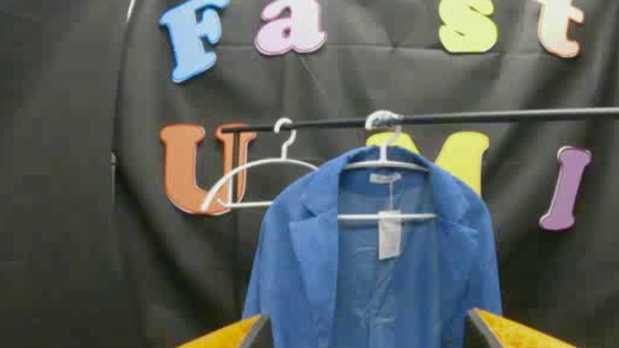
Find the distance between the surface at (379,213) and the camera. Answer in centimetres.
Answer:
The surface at (379,213) sits about 59.7 centimetres away.
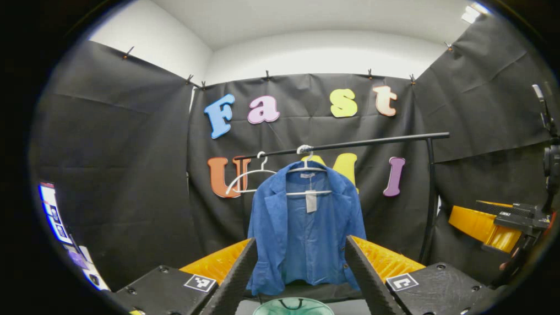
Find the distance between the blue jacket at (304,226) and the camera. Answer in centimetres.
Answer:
The blue jacket at (304,226) sits about 58.7 centimetres away.
